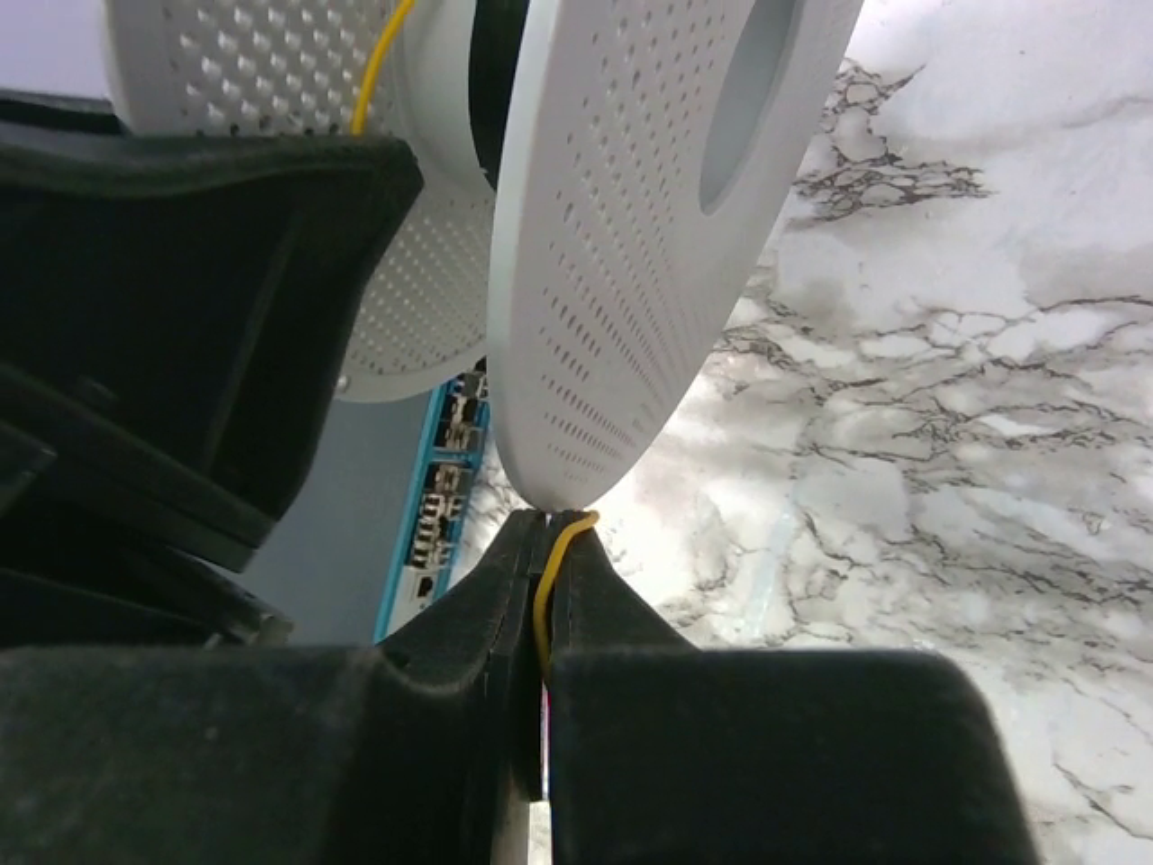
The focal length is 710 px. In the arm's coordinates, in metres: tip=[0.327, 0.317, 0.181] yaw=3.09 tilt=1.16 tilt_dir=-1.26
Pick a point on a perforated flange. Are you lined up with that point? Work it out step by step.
Perforated flange: pixel (662, 118)
Spot straight below the gripper: (552, 529)
Error right in the image ~ 0.050 m
Error up in the image ~ 0.058 m
Image right, in the arm's axes = (cos(yaw), sin(yaw)) = (cos(3.09), sin(3.09)) = (-0.999, 0.052)
Image up, in the arm's axes = (-sin(yaw), cos(yaw)) = (-0.052, -0.999)
Move = error right * image right + error up * image up = 0.050 * (-0.999, 0.052) + 0.058 * (-0.052, -0.999) = (-0.053, -0.055) m
New position = tip + move = (0.327, 0.317) + (-0.053, -0.055) = (0.274, 0.262) m
Distance to move = sqrt((-0.053)**2 + (-0.055)**2) = 0.076 m
Lined up (within 0.02 m)? 0.076 >= 0.02, so no
